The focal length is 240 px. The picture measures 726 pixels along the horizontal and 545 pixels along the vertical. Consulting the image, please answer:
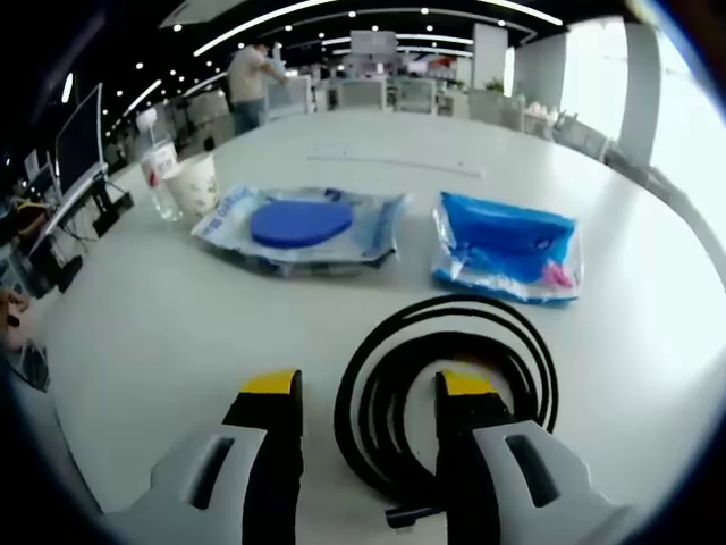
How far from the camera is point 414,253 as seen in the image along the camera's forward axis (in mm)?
195

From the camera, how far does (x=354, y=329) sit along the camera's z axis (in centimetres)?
14.7

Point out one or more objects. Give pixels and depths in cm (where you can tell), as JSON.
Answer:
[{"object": "clear bag", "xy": [301, 227]}, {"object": "blue pack", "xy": [507, 246], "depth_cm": 17.1}, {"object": "black cable coil", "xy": [389, 392]}]

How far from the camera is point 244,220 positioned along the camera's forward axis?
0.764 ft

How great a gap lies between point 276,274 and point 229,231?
0.295ft

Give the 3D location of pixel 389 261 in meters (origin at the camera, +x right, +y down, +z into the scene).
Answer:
(0.018, -0.005, 0.189)

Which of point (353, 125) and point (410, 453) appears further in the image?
point (353, 125)

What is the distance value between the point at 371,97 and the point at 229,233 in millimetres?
2249

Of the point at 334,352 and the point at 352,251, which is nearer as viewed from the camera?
the point at 334,352

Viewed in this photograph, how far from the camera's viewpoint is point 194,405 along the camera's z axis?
103 millimetres

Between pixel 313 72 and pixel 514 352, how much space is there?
360.5cm

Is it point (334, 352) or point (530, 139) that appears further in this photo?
point (530, 139)

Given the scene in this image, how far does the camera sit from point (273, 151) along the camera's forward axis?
17.64 inches

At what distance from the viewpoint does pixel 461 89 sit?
13.000 ft

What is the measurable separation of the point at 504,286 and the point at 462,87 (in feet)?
19.367

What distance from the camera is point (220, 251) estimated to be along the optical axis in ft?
0.688

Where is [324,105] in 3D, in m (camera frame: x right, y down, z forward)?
(-0.685, -2.636, 3.214)

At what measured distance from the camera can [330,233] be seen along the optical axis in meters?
0.201
